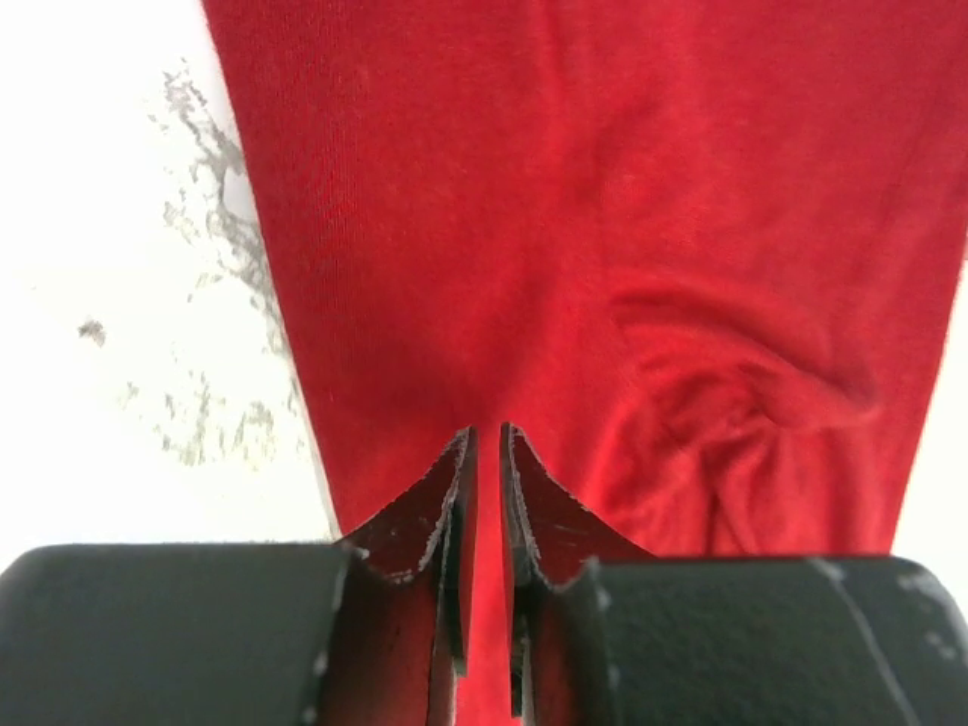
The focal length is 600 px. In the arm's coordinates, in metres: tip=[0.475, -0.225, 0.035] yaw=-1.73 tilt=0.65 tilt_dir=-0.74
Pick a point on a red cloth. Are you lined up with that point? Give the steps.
Red cloth: pixel (654, 233)
Where the gripper would land, going straight down: (453, 403)
Error right in the picture ≈ 0.063 m
Error up in the picture ≈ 0.045 m
Picture right, in the arm's axes = (cos(yaw), sin(yaw)) = (cos(-1.73), sin(-1.73)) = (-0.159, -0.987)
Picture up, in the arm's axes = (-sin(yaw), cos(yaw)) = (0.987, -0.159)
Move = error right × picture right + error up × picture up = 0.063 × (-0.159, -0.987) + 0.045 × (0.987, -0.159) = (0.034, -0.069) m
Target = tip + move = (0.475, -0.225) + (0.034, -0.069) = (0.509, -0.294) m
Length of the move = √(0.034² + (-0.069)²) = 0.077 m
Lined up (within 0.02 m)? 0.077 ≥ 0.02, so no
